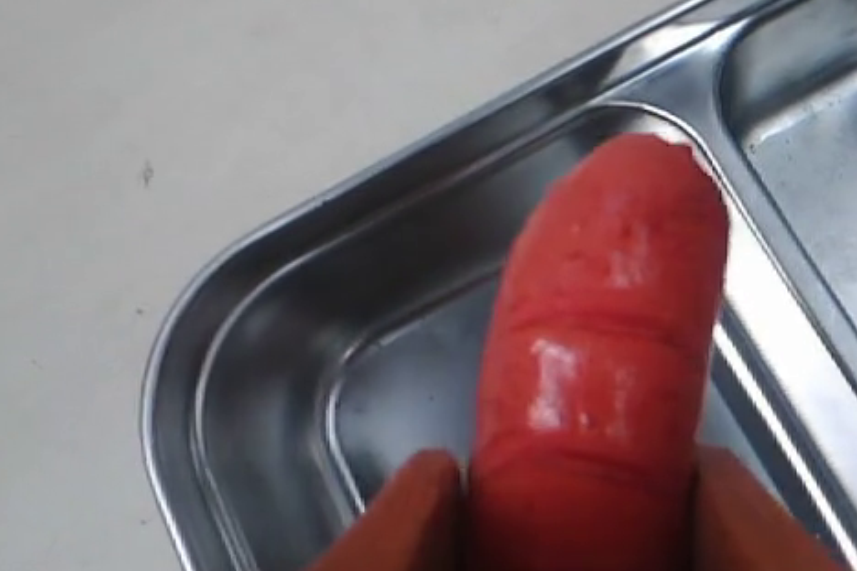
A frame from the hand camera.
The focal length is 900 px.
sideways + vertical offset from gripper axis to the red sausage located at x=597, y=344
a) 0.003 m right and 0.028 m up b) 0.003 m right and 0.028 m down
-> a
